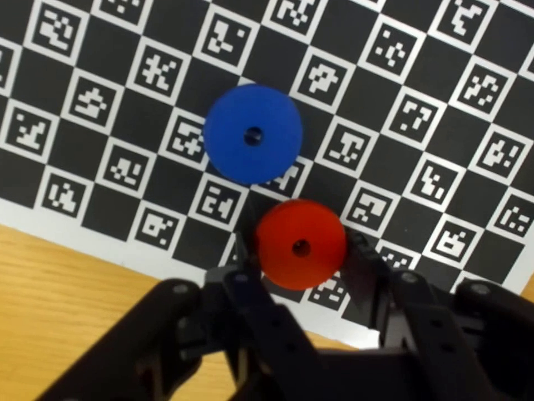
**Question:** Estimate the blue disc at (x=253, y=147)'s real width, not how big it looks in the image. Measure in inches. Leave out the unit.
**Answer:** 1.5

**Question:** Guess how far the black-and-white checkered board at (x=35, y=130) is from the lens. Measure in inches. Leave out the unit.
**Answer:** 6.4

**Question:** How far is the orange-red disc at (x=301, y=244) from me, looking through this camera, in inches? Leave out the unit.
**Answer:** 6.7

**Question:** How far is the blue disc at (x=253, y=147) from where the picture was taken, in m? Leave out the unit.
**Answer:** 0.154

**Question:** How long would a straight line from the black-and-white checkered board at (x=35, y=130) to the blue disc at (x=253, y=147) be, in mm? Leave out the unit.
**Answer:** 86

